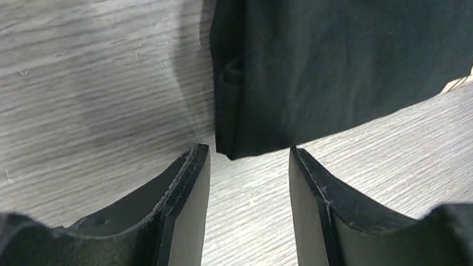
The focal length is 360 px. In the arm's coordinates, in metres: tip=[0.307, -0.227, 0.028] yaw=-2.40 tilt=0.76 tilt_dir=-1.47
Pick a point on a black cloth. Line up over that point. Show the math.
Black cloth: pixel (355, 8)
Where the gripper would land: (245, 152)
Offset right in the picture ≈ 0.047 m
Offset up in the picture ≈ 0.057 m
Picture right, in the arm's axes = (cos(yaw), sin(yaw)) = (cos(-2.40), sin(-2.40)) = (-0.737, -0.675)
Picture up, in the arm's axes = (-sin(yaw), cos(yaw)) = (0.675, -0.737)
Move = offset right * picture right + offset up * picture up = 0.047 * (-0.737, -0.675) + 0.057 * (0.675, -0.737) = (0.004, -0.074) m
New position = tip + move = (0.307, -0.227) + (0.004, -0.074) = (0.311, -0.301) m
Distance to move = sqrt(0.004^2 + (-0.074)^2) = 0.074 m
Lined up already (within 0.02 m)? 0.074 >= 0.02, so no
